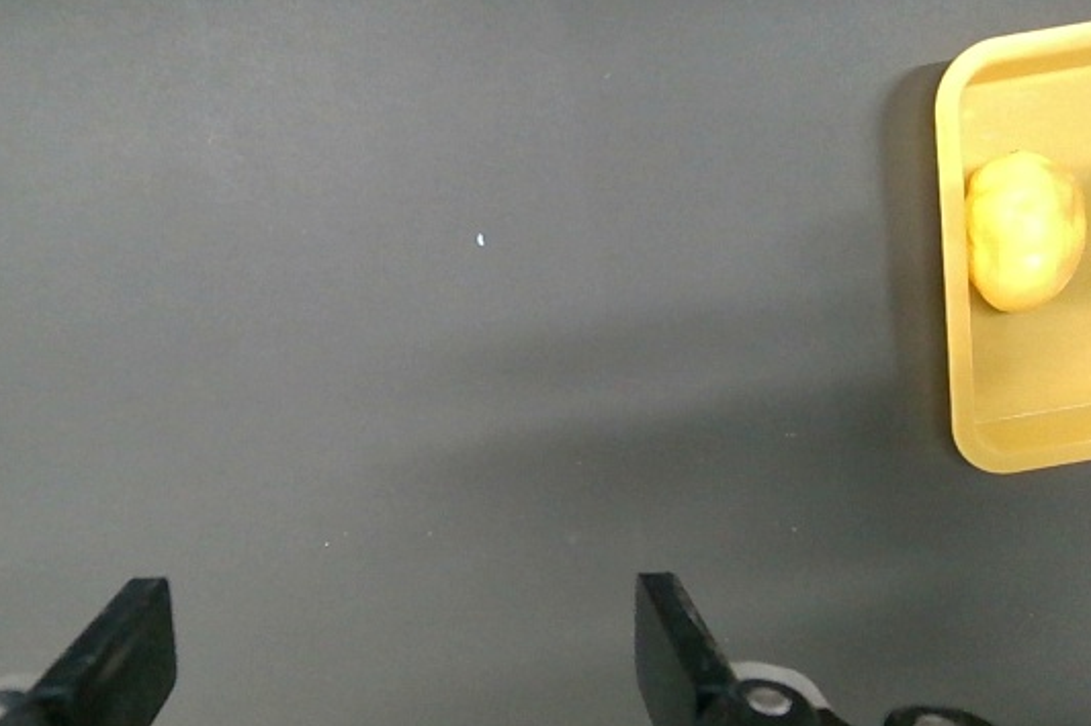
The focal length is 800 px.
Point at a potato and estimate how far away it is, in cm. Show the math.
Position in the image: (1024, 230)
Edge pixels: (1021, 150), (1030, 307)
Size in the image = √((1030 − 1021)² + (307 − 150)²) = 157 px
Actual size ≈ 9.1 cm
Depth = focal length × actual size ÷ size in the image = 800 × 9.1 ÷ 157 = 46.4 cm
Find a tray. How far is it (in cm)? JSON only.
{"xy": [1024, 432], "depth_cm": 50.2}
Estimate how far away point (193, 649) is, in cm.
52.0
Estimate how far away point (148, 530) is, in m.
0.505
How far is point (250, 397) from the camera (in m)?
0.492
